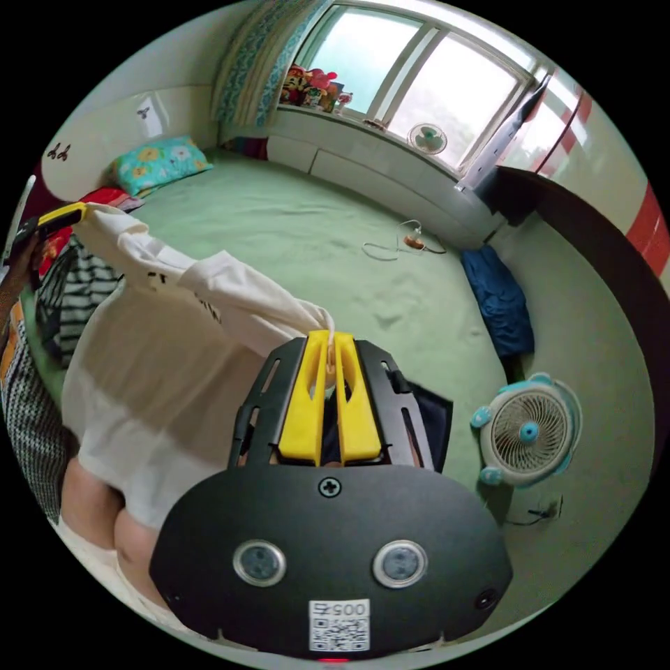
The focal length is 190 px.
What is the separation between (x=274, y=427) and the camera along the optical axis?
0.065m

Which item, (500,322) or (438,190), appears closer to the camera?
(500,322)

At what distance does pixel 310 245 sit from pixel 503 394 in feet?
2.246

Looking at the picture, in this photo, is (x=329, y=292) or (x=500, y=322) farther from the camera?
(x=500, y=322)

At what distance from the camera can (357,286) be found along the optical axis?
518 mm

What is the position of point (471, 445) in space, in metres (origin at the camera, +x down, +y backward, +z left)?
(0.262, -0.374, -0.333)

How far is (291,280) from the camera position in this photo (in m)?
0.439

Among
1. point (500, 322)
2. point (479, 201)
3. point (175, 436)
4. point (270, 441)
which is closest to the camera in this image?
point (270, 441)

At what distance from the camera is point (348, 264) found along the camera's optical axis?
56.4cm

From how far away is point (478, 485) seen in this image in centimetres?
31.9

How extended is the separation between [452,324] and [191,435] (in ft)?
2.425

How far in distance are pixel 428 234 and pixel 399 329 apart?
0.895 meters

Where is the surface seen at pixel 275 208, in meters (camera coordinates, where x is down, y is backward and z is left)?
(-0.492, -0.609, 0.234)

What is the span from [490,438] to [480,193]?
1.062 m

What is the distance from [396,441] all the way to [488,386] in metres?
0.655

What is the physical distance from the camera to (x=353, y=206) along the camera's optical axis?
0.849 metres

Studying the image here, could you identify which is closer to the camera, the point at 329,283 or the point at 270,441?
the point at 270,441

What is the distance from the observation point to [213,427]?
0.240 m

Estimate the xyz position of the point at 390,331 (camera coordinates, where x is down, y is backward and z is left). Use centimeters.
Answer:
(-2.3, -46.9, -13.0)

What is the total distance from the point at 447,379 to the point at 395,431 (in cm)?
48.0

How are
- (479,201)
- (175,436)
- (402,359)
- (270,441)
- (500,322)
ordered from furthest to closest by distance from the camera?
(479,201)
(500,322)
(402,359)
(175,436)
(270,441)

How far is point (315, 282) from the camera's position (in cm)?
46.9

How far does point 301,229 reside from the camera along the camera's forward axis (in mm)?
590
